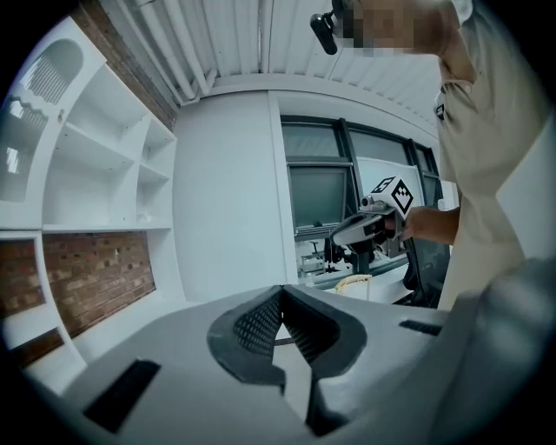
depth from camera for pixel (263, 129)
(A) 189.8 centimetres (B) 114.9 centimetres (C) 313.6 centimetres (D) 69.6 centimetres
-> (B) 114.9 centimetres
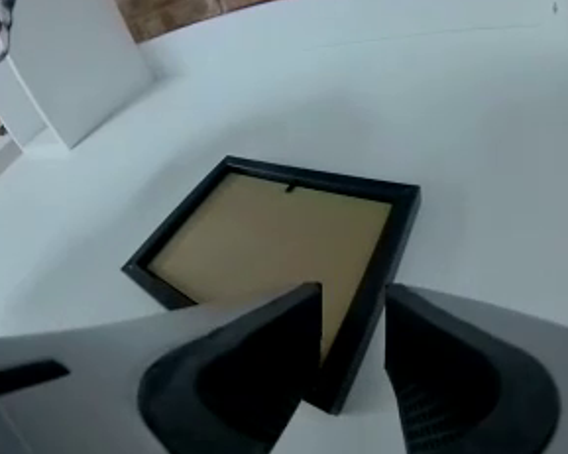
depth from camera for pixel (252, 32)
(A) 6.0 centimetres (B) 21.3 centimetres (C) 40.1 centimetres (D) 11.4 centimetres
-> (C) 40.1 centimetres
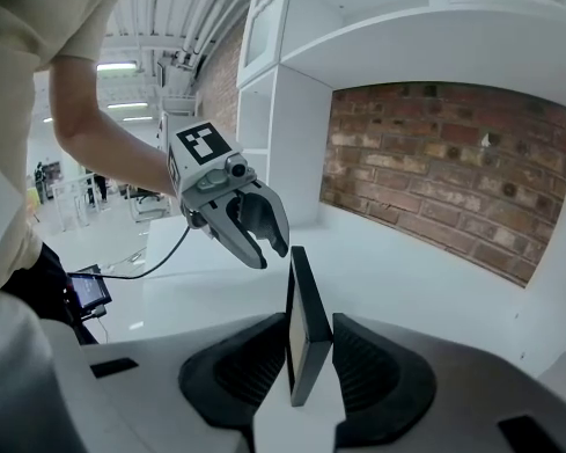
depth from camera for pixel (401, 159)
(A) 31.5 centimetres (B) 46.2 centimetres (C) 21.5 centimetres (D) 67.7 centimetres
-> (B) 46.2 centimetres
